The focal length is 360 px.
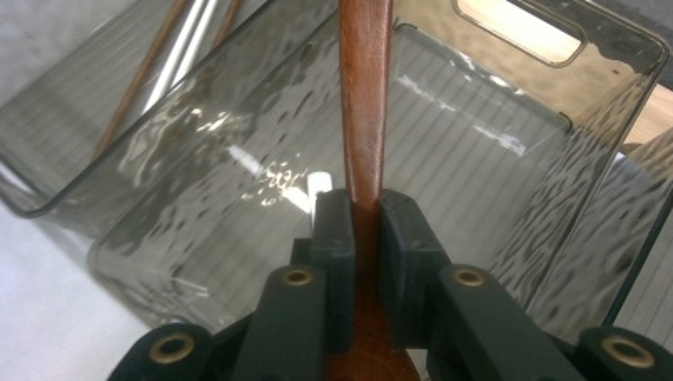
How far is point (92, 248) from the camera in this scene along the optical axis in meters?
0.146

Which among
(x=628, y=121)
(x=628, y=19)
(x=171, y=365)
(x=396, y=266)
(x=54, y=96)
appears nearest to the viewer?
(x=171, y=365)

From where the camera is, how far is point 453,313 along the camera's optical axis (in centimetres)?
6.1

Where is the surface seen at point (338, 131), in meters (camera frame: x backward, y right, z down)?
(-0.252, 0.001, -0.041)

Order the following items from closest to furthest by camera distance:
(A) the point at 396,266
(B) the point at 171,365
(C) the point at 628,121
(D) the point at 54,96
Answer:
(B) the point at 171,365 → (A) the point at 396,266 → (C) the point at 628,121 → (D) the point at 54,96

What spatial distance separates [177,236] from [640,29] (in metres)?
0.276

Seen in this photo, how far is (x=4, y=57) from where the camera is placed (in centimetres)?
23.9

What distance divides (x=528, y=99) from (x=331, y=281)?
0.833ft

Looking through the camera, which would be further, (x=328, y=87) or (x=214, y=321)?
(x=328, y=87)

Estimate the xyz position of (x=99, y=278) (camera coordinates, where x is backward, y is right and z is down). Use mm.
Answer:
(-142, -94, 35)

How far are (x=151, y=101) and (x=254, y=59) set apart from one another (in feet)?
0.313

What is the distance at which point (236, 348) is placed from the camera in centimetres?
6.0

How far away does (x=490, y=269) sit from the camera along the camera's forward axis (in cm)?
21.8

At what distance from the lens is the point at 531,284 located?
0.506ft

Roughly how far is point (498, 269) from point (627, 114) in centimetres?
10.4

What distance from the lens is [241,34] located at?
188 mm

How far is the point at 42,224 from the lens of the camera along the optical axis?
0.226 metres

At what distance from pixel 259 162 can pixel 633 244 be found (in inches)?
7.61

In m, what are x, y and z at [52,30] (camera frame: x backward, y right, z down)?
(-0.253, -0.201, -0.113)

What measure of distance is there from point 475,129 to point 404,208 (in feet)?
0.627

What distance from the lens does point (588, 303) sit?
0.148m

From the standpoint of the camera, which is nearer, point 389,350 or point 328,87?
point 389,350
